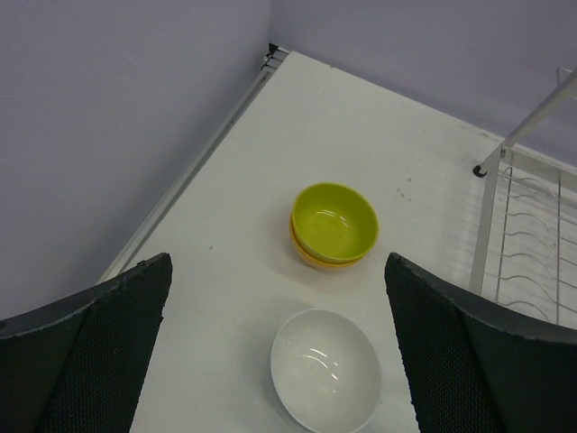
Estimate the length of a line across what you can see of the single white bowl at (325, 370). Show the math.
True span ≈ 12.1 cm
Edges: (270, 371), (380, 371)
Span in pixels = 380 − 270 = 110 px
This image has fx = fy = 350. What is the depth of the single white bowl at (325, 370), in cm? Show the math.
Depth = focal length × true span ÷ span in pixels = 350 × 12.1 ÷ 110 = 38.5 cm
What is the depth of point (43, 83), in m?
0.285
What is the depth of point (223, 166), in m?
0.552
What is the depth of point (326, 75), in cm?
70.1
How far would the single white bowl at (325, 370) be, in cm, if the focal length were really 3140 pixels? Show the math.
Depth = focal length × true span ÷ span in pixels = 3140 × 12.1 ÷ 110 = 345.4 cm
